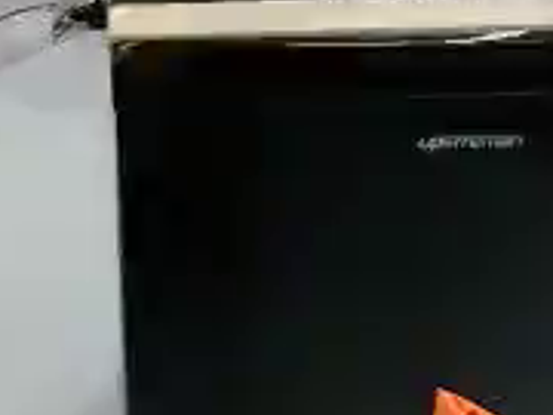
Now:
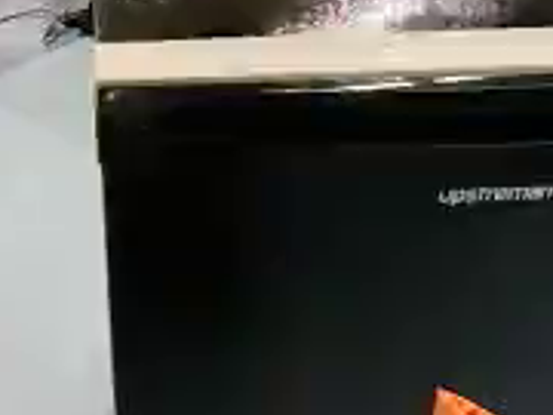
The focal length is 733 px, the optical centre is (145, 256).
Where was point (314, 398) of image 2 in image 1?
[308, 339]
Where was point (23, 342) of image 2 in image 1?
[32, 318]
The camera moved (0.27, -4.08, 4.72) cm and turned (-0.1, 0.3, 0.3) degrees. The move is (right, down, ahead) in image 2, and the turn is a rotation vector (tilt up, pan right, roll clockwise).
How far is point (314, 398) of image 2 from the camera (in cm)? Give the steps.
In image 1: (308, 339)
Lens distortion: small
With the camera's turn undone = (308, 339) rotated by (0.1, -0.3, -0.3) degrees = (304, 337)
Shift in y = 337 - 398 = -61 px
Pixels from centre = 337 - 256 = 81 px
Depth = (focal length * move down - pixels from centre * move ahead) / shift = (733 * (-4.08) - 81 * 4.72) / (-61) = (-2990.64 - 382.32) / (-61) = -3372.96 / (-61) = 55.3 cm
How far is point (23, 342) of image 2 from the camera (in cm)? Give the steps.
In image 1: (32, 318)
Lens distortion: small
With the camera's turn undone = (32, 318) rotated by (0.1, -0.3, -0.3) degrees = (28, 317)
Shift in y = 317 - 342 = -25 px
Pixels from centre = 317 - 256 = 61 px
Depth = (focal length * move down - pixels from centre * move ahead) / shift = (733 * (-4.08) - 61 * 4.72) / (-25) = (-2990.64 - 287.92) / (-25) = -3278.56 / (-25) = 131.1 cm
